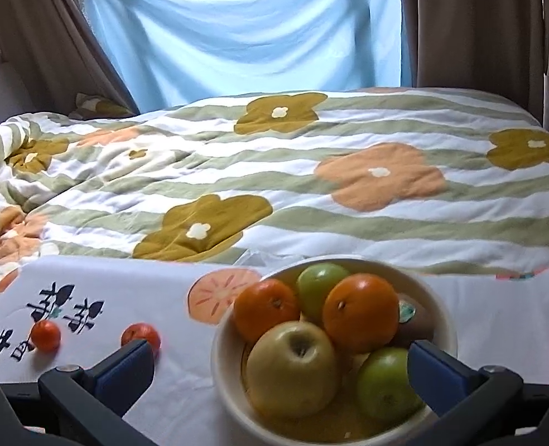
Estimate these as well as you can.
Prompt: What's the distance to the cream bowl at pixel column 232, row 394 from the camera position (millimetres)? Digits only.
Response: 305

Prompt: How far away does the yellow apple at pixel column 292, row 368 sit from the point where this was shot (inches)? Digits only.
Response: 11.0

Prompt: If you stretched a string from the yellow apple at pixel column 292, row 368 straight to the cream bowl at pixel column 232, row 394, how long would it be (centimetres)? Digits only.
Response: 6.2

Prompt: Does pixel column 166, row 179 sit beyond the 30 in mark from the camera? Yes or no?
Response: yes

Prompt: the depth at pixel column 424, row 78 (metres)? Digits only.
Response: 1.381

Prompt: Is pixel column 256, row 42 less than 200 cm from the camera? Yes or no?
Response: yes

